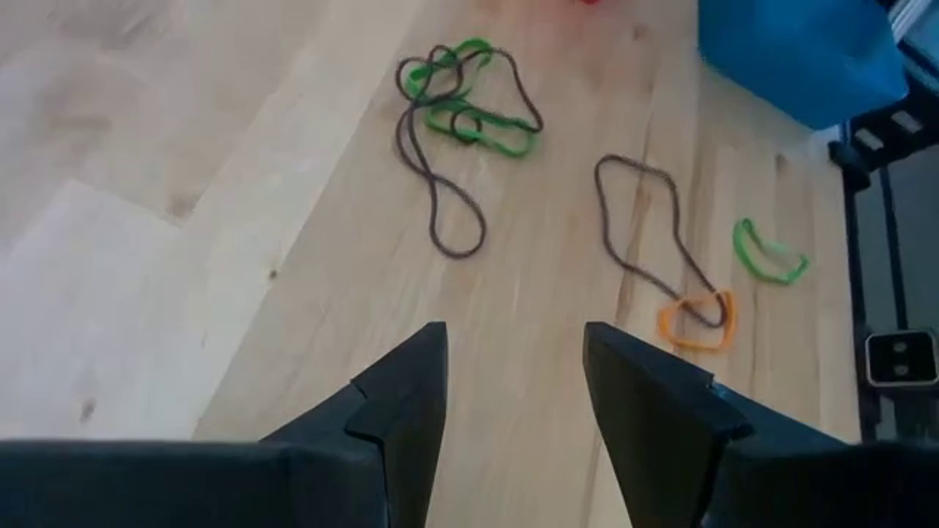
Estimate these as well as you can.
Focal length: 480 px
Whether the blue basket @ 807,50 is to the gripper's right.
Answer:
Yes
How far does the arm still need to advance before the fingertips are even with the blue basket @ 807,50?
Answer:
Approximately 0.336 m
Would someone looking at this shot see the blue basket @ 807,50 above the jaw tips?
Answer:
Yes
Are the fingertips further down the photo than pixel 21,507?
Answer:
No
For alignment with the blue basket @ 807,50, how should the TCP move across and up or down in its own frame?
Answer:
Right: 0.268 m, up: 0.093 m
